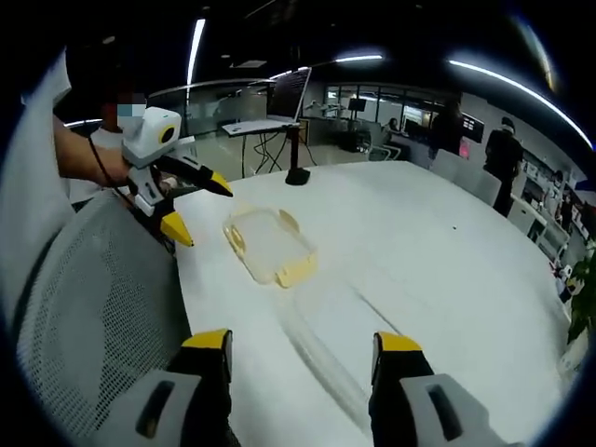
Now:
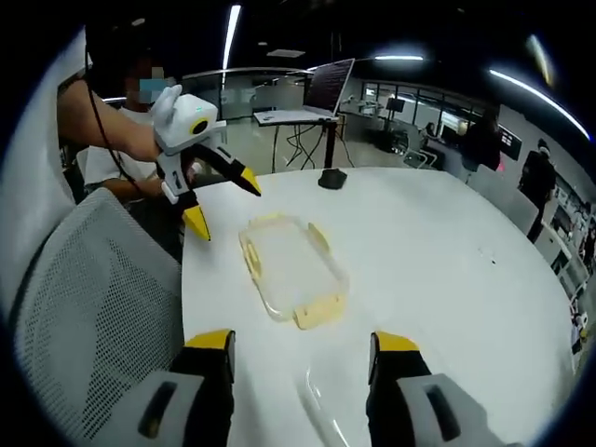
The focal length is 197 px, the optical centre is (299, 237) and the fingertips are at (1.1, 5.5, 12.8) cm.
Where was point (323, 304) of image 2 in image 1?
[299, 266]
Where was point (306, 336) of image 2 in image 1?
[288, 292]
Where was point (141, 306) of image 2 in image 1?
[142, 299]
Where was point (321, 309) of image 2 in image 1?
[298, 269]
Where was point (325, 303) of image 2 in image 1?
[300, 265]
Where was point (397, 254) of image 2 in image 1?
[360, 228]
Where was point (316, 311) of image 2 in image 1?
[294, 271]
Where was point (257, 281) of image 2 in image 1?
[242, 257]
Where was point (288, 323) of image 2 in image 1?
[272, 285]
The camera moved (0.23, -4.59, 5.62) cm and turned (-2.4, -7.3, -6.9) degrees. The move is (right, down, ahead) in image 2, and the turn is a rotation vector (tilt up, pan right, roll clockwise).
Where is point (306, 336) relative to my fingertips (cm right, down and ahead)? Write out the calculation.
In image 1: (288, 292)
Lens distortion: too large to triangulate
Depth by eye ≈ 19.2 cm
Right of the camera ≈ 0.8 cm
Down from the camera ≈ 10.7 cm
Offset = (right, down, depth) − fingertips = (0.8, 10.7, 19.2) − (1.1, 5.5, 12.8) = (-0.3, 5.2, 6.4) cm
Would the fingertips close on that exact spot? no
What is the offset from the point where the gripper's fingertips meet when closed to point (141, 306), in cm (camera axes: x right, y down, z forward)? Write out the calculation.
In image 1: (142, 299)
Lens distortion: too large to triangulate
Depth by eye ≈ 16.2 cm
Right of the camera ≈ -18.5 cm
Down from the camera ≈ 8.1 cm
Offset = (right, down, depth) − fingertips = (-18.5, 8.1, 16.2) − (1.1, 5.5, 12.8) = (-19.6, 2.6, 3.4) cm
Would the fingertips close on that exact spot? no
